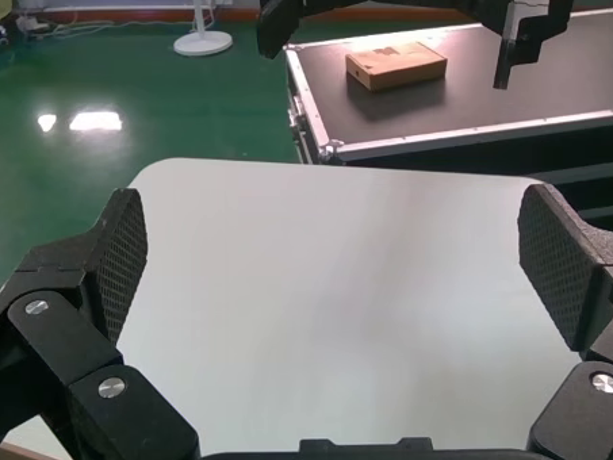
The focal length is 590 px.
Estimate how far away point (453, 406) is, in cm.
51.8
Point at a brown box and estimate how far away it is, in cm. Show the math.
Position in the image: (390, 66)
Endpoints: (350, 74), (443, 57)
Size in the image = √((443 - 350)² + (74 - 57)²) = 95 px
Real size ≈ 26.3 cm
Depth = focal length · real size / size in the image = 590 · 26.3 / 95 = 163.3 cm
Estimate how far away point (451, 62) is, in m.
1.680
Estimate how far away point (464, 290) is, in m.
0.641
